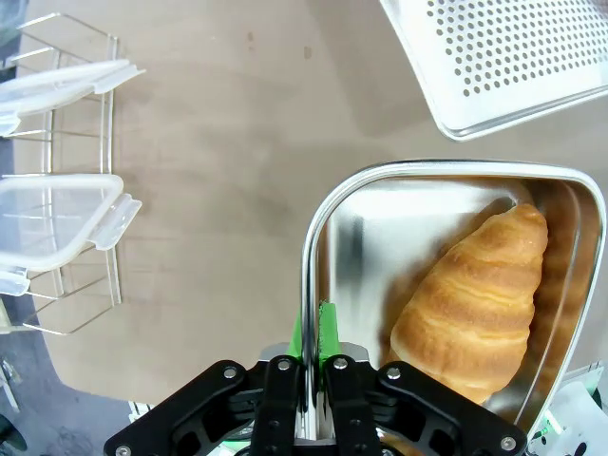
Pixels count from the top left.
Q: Need the farther of the point at column 158, row 22 and the point at column 157, row 343 from the camera. Reply in plain English.
A: Of the point at column 158, row 22 and the point at column 157, row 343, the one farther from the camera is the point at column 157, row 343.
Q: How far from the camera would you say the point at column 466, row 299 is? Use millimeters. Roughly is fine. Reply in plain English.
A: The point at column 466, row 299 lies at roughly 143 mm from the camera.
Q: Find the depth of the point at column 96, row 236. Use millimeters. Roughly is fine. Reply in plain English.
A: From where the picture was taken, the point at column 96, row 236 is about 216 mm away.
